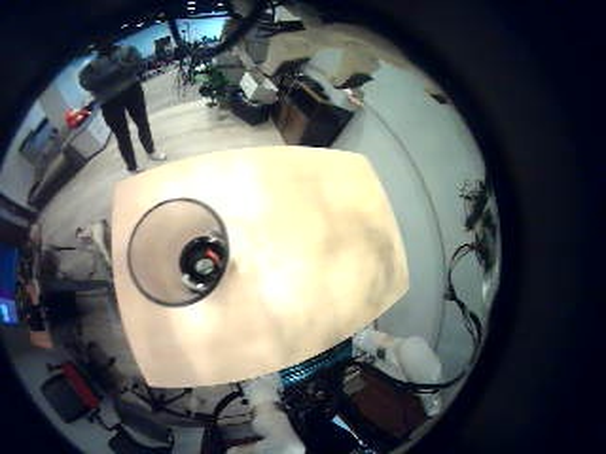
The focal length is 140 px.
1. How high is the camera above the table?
385 millimetres
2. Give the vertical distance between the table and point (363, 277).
0 millimetres
